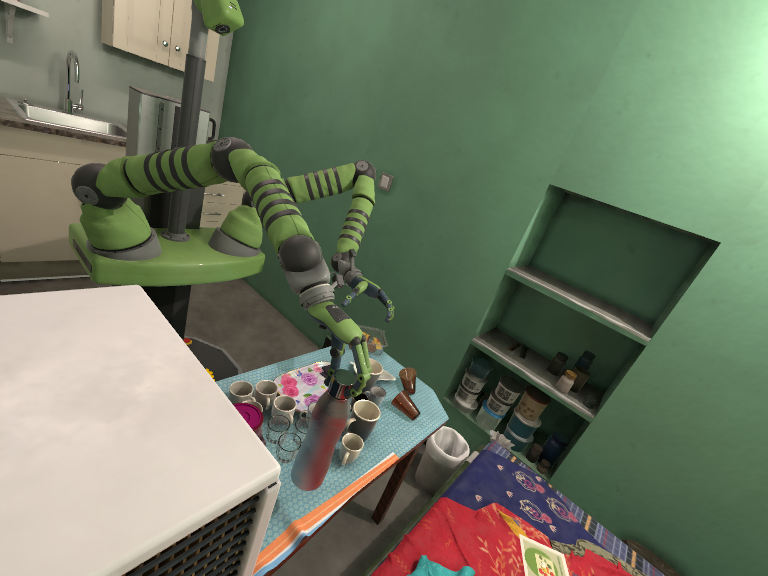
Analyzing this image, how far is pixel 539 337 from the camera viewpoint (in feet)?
5.954

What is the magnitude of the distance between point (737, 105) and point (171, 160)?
64.27 inches

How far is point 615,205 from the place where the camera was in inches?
51.62

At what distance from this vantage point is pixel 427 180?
1.786 m

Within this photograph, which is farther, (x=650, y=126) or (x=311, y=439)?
(x=650, y=126)

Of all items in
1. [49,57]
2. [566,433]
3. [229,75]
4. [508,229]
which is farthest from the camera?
[229,75]

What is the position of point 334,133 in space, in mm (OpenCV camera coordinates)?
(-299, -934, 2148)

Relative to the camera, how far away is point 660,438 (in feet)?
4.254

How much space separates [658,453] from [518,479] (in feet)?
1.674

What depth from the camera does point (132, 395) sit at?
42.9 centimetres

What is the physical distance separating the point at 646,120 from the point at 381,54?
1.307 meters

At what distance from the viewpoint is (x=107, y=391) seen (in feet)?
1.387

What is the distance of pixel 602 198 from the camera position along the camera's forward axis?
4.377 feet

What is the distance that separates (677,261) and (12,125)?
3.039 metres

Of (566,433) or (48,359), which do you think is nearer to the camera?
(48,359)

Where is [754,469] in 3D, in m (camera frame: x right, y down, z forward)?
(1.200, 0.588, 1.150)

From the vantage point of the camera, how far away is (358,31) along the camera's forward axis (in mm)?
1961

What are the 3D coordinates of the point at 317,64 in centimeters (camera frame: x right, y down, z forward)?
(-40.8, -137.1, 217.9)

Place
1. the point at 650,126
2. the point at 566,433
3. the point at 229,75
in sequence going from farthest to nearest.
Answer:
the point at 229,75
the point at 566,433
the point at 650,126

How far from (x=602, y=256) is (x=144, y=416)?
1768mm

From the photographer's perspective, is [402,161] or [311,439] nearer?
[311,439]

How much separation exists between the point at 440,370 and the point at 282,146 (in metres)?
1.834

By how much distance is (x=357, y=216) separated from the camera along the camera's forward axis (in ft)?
4.126
